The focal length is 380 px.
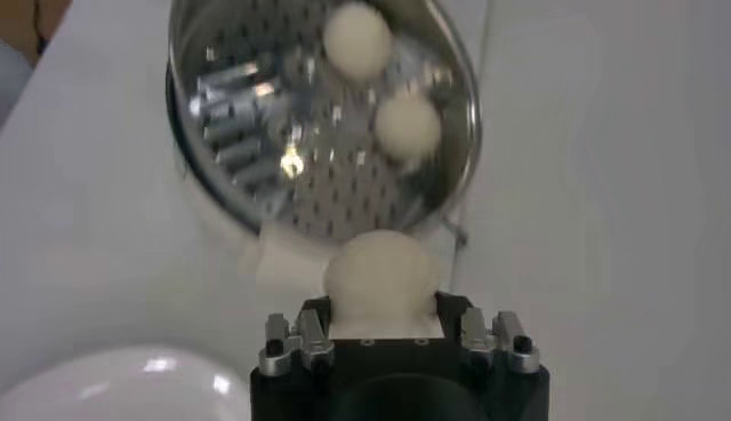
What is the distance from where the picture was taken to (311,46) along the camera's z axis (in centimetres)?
39.6

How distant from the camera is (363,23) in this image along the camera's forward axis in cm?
37.5

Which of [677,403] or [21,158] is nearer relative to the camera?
[677,403]

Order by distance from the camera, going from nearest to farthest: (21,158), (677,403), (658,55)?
(677,403), (21,158), (658,55)

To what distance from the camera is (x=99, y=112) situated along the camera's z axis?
425 mm

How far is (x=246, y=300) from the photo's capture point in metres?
0.462

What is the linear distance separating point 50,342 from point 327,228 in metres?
0.297

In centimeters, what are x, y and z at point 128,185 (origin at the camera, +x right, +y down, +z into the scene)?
(-27.3, -3.6, 42.5)

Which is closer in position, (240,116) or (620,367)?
(240,116)

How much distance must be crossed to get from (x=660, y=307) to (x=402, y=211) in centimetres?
27.7

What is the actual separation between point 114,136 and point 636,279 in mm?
601

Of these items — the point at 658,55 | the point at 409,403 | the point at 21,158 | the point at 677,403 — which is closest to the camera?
the point at 409,403

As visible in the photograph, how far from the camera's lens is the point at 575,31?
0.581m

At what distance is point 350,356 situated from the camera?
0.154m

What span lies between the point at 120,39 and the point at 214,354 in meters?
0.391

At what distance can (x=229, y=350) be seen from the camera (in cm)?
44.3

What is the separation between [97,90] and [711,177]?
66.6 centimetres

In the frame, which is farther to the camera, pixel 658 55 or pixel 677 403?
pixel 658 55

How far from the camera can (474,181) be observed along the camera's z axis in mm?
669

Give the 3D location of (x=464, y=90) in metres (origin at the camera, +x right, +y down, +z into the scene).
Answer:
(0.106, -0.139, 0.414)

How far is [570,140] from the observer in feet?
1.735

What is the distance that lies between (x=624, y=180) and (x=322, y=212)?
0.363 meters

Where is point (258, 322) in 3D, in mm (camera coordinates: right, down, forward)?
(-136, 129, 464)
